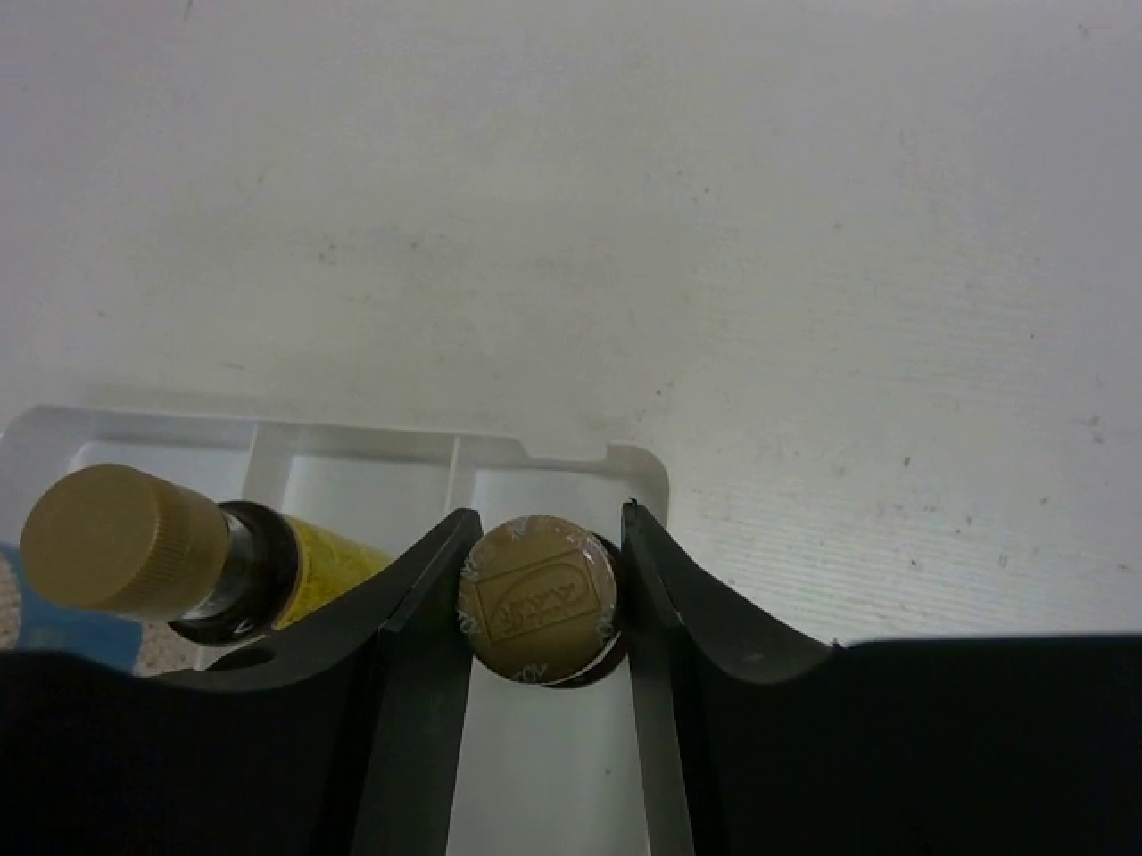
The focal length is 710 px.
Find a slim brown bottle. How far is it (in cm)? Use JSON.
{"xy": [539, 598], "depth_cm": 11.5}
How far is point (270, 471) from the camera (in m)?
0.287
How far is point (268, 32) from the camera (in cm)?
37.9
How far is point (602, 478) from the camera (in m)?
0.285
